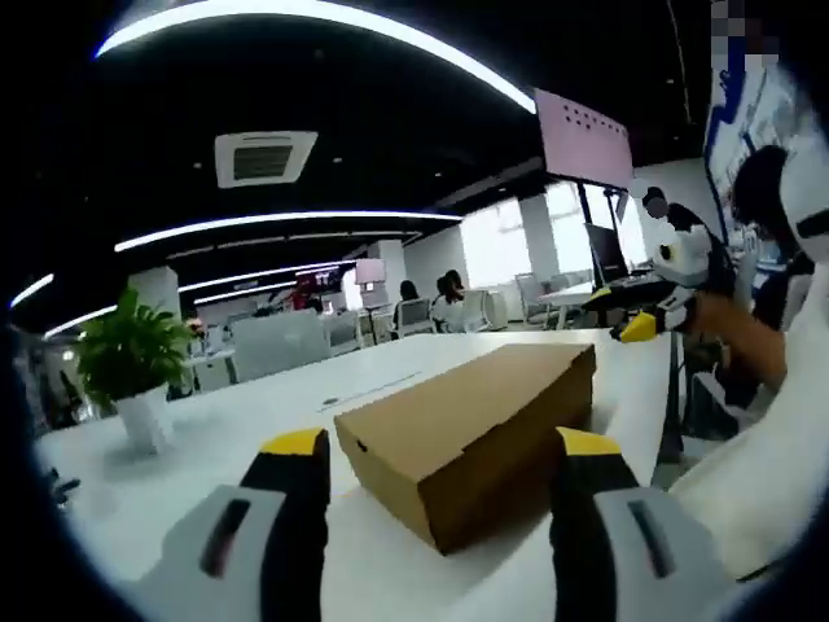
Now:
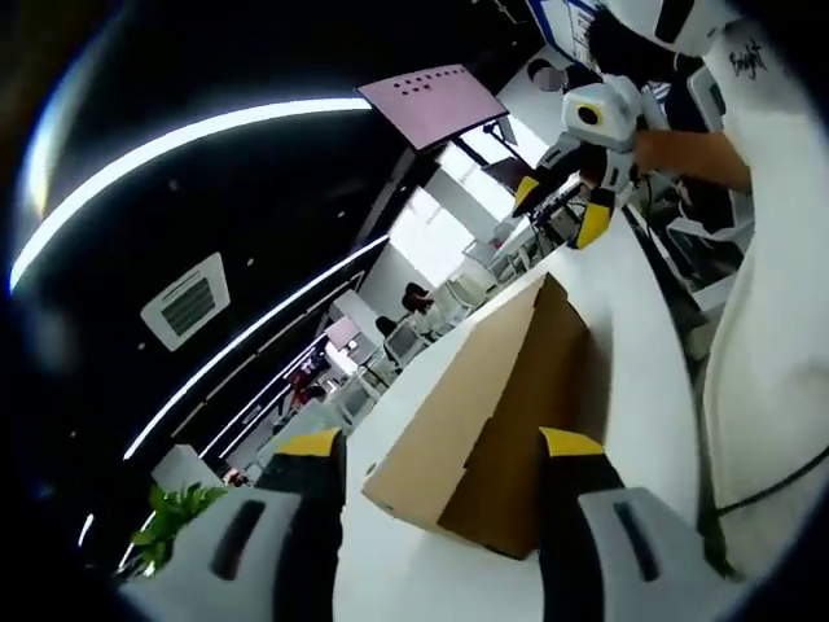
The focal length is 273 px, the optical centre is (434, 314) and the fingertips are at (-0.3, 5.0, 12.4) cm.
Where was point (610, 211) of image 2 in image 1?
[658, 327]
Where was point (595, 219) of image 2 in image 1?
[642, 325]
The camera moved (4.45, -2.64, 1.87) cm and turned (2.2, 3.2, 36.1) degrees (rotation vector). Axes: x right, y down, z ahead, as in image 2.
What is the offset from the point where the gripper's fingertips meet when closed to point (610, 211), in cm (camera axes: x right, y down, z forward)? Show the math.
Same point in image 1: (658, 327)
Lens distortion: too large to triangulate
Estimated depth ≈ 20.2 cm
Right of the camera ≈ 16.4 cm
Down from the camera ≈ -9.5 cm
From the fingertips = (right, down, depth) − fingertips = (16.4, -9.5, 20.2) − (-0.3, 5.0, 12.4) = (16.7, -14.5, 7.8) cm
Would closing now pinch that exact spot? no
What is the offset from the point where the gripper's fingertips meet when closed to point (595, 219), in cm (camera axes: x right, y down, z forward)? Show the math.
Same point in image 1: (642, 325)
Lens distortion: too large to triangulate
Estimated depth ≈ 20.6 cm
Right of the camera ≈ 14.6 cm
Down from the camera ≈ -8.6 cm
From the fingertips = (right, down, depth) − fingertips = (14.6, -8.6, 20.6) − (-0.3, 5.0, 12.4) = (14.9, -13.6, 8.2) cm
Would closing now pinch that exact spot? no
